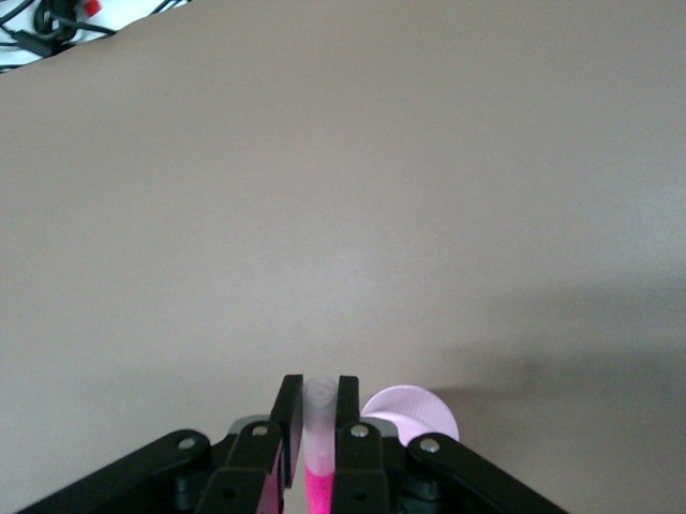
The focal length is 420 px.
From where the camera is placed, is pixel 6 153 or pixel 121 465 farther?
pixel 6 153

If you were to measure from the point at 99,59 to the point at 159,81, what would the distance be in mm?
88

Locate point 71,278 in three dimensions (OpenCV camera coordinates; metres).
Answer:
(-0.296, 0.019, 0.444)

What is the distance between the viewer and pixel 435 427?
271mm

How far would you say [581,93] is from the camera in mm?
325

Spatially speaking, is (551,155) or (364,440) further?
(551,155)

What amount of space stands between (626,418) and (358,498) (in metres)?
0.30

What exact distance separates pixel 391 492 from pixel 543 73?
34.4cm

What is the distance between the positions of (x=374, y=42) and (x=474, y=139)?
0.13 meters

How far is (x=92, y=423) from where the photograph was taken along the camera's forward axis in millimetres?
424

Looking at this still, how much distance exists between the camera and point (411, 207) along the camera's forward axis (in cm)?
35.5

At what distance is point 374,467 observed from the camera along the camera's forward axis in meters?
0.10

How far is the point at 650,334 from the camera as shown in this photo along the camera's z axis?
302 millimetres

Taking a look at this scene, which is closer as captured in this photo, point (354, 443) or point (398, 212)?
point (354, 443)

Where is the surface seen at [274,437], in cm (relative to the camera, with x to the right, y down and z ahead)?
(-2.0, 5.0, 11.6)

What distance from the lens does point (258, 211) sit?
0.39 meters

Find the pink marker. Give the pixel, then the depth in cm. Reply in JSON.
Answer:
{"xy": [318, 475], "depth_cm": 15.5}

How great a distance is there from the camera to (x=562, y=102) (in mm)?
329
